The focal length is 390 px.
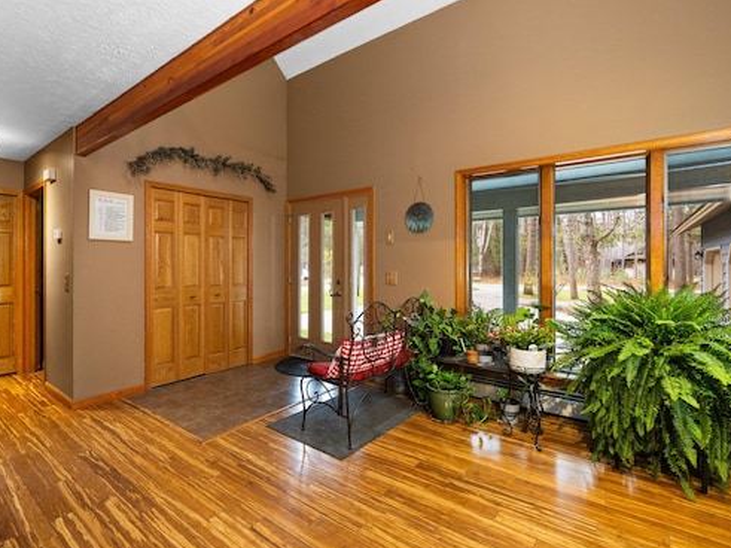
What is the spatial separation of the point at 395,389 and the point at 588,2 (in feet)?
11.9

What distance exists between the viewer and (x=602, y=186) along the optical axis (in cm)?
324

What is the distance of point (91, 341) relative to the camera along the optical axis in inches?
132

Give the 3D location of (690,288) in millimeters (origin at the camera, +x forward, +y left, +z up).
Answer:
(2391, -1900, -81)

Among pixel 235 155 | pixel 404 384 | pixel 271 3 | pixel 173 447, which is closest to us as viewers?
pixel 271 3

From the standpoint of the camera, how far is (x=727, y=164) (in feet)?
9.17

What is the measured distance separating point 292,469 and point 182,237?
2722 mm

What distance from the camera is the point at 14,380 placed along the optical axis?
4093 mm

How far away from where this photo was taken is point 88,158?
10.9ft

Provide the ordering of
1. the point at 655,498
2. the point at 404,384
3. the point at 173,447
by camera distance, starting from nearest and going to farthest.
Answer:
the point at 655,498 → the point at 173,447 → the point at 404,384

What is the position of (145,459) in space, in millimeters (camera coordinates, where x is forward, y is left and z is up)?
(2484, 1433, -1199)

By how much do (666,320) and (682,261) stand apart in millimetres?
1049

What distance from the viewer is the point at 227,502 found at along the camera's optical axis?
2.07 metres

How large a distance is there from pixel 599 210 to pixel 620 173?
31 centimetres

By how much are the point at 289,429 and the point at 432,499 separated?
1.23 m

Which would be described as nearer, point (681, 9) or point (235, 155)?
point (681, 9)

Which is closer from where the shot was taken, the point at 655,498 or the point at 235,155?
the point at 655,498

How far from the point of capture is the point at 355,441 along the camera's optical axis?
2778mm

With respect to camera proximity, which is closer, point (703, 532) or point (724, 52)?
point (703, 532)

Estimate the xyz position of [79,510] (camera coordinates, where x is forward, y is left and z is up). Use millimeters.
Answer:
(1974, 1484, -1220)

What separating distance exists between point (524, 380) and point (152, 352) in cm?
340

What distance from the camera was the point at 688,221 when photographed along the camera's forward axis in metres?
2.92

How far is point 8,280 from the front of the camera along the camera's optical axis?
4187 mm
